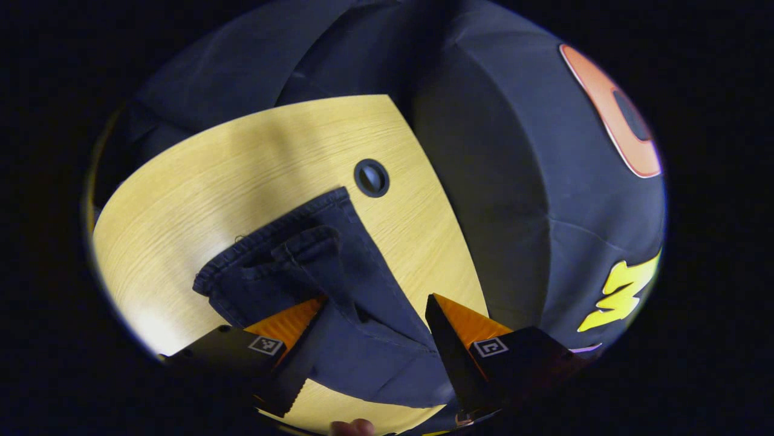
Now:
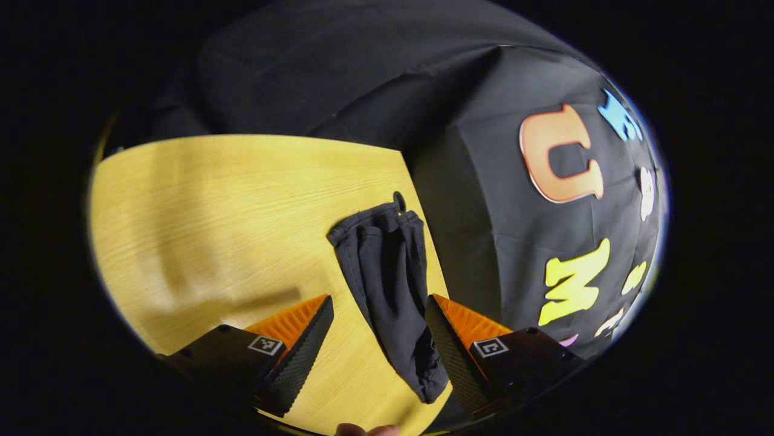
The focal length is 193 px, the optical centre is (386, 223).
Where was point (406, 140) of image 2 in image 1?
[395, 77]
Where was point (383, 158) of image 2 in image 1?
[347, 110]
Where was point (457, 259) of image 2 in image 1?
[495, 249]
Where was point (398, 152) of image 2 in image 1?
[385, 97]
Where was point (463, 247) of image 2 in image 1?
[504, 235]
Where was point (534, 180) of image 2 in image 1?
[613, 137]
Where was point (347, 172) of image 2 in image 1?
[250, 163]
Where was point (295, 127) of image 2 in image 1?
[259, 103]
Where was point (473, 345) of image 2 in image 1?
on the gripper
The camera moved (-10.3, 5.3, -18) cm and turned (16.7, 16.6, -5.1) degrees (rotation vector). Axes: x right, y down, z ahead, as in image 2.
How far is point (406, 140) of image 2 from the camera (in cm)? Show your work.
In image 1: (395, 77)
Lens distortion: too large to triangulate
Estimated depth ≈ 49.6 cm
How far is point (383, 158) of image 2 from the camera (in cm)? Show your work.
In image 1: (347, 110)
Lens distortion: too large to triangulate
Estimated depth ≈ 42.7 cm
